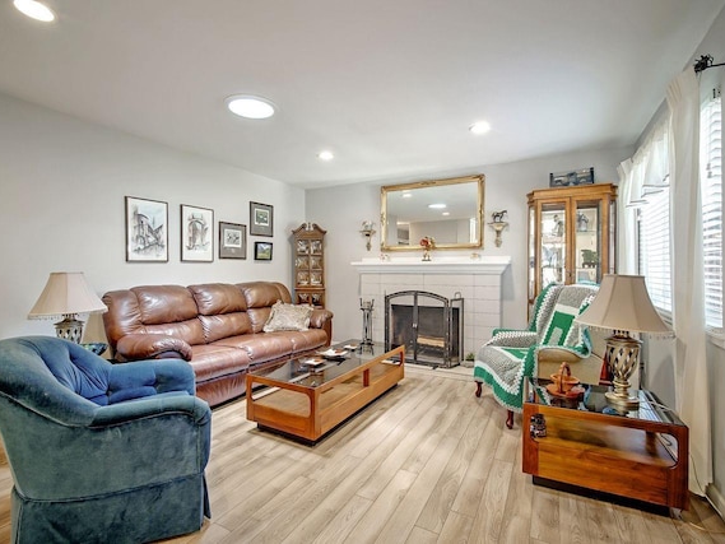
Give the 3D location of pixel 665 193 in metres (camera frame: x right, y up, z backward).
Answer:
(2.24, 0.59, -2.70)

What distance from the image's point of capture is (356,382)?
128 inches

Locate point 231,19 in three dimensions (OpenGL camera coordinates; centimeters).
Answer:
(-66, 127, -179)

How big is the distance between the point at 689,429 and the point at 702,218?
1.08m

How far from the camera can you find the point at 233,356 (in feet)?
10.2

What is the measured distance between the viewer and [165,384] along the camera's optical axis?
7.18 feet

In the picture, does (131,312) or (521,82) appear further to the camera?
(131,312)

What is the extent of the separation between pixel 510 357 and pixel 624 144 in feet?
8.54

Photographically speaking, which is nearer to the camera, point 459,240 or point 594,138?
point 594,138

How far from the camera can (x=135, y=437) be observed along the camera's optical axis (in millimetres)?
1480

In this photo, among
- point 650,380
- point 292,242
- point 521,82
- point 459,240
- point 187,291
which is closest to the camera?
point 521,82

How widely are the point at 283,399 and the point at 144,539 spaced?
1583 mm

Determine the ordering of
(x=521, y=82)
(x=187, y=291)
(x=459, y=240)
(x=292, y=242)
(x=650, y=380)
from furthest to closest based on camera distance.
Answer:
(x=292, y=242) > (x=459, y=240) > (x=187, y=291) > (x=650, y=380) > (x=521, y=82)

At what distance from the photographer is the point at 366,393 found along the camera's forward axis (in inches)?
117

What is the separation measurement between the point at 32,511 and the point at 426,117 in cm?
327

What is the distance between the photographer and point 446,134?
3.32 meters

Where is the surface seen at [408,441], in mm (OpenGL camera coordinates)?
(311, -1163, -2464)

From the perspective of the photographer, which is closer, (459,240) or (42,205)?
(42,205)

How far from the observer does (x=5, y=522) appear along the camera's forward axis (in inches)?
65.6

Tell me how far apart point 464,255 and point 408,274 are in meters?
0.75

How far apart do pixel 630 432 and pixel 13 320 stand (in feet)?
14.0

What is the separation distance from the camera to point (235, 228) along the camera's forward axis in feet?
14.7

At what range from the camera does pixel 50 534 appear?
1.38m
